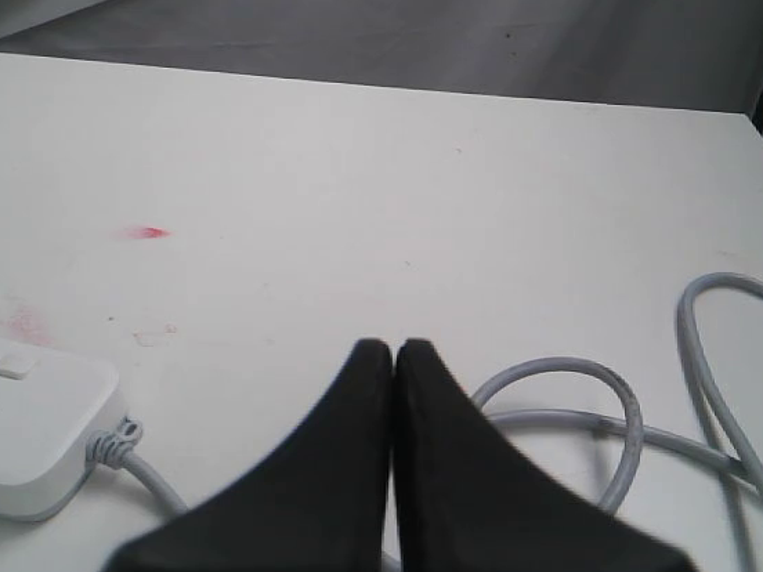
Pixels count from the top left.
measured fingertip distance to the power strip at (24, 405)	23.6 cm.
